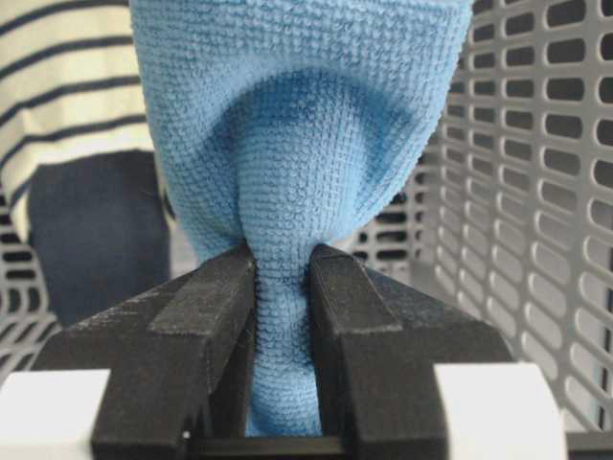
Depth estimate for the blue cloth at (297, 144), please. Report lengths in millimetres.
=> about 134 mm
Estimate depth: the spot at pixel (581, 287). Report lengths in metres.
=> about 0.270 m
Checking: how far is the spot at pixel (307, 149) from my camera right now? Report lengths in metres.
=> about 0.135 m
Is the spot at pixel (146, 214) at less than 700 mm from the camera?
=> yes
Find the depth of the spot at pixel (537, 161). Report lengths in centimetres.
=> about 30.3 cm
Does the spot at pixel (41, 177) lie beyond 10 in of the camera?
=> yes
